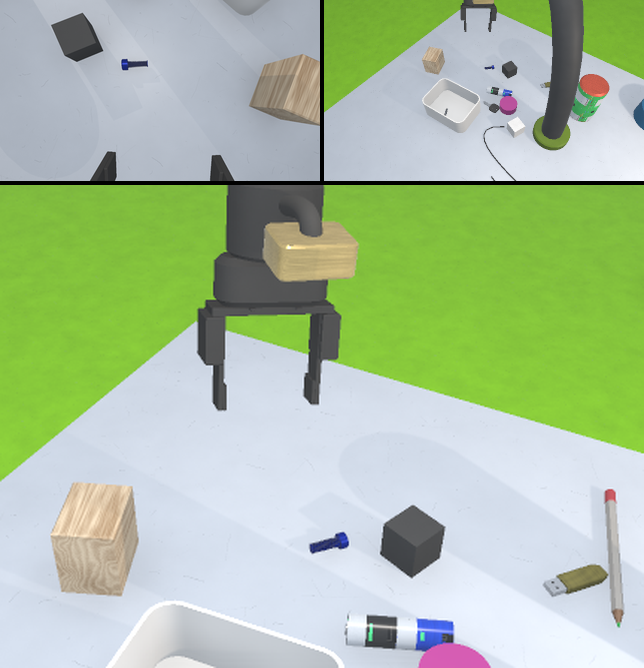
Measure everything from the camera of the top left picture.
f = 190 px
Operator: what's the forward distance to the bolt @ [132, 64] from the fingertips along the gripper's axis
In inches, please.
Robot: 3.4 inches along the approach axis.
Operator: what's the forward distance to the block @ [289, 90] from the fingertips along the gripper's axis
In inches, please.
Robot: 1.9 inches along the approach axis.
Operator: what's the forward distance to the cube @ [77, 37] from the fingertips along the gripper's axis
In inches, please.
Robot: 2.5 inches along the approach axis.
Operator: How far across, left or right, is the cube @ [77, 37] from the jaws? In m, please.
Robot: That's 0.083 meters left.
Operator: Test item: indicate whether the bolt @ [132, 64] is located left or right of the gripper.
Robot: Left, no doubt.
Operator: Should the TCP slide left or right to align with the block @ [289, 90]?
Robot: I'm going with right.
